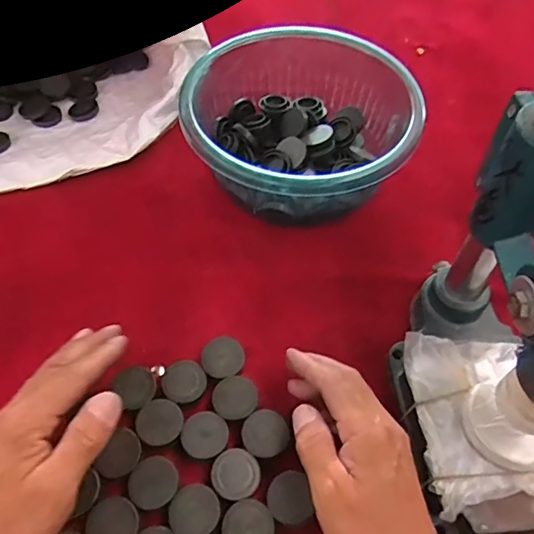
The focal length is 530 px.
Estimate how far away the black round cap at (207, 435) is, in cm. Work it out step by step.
Opposite edges: (180, 434), (229, 434)
True size ≈ 3.4 cm
Size in the image = 229 - 180 = 49 px
Distance = focal length · true size / size in the image = 530 · 3.4 / 49 = 36.8 cm
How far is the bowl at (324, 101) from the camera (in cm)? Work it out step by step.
Opposite edges: (178, 120), (426, 120)
True size ≈ 23.3 cm
Size in the image = 426 - 178 = 248 px
Distance = focal length · true size / size in the image = 530 · 23.3 / 248 = 49.8 cm
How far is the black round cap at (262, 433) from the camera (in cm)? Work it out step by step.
Opposite edges: (265, 408), (265, 458)
True size ≈ 3.5 cm
Size in the image = 458 - 408 = 50 px
Distance = focal length · true size / size in the image = 530 · 3.5 / 50 = 37.1 cm
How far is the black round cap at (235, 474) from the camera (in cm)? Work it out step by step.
Opposite edges: (235, 448), (235, 501)
True size ≈ 3.5 cm
Size in the image = 501 - 448 = 53 px
Distance = focal length · true size / size in the image = 530 · 3.5 / 53 = 35.0 cm
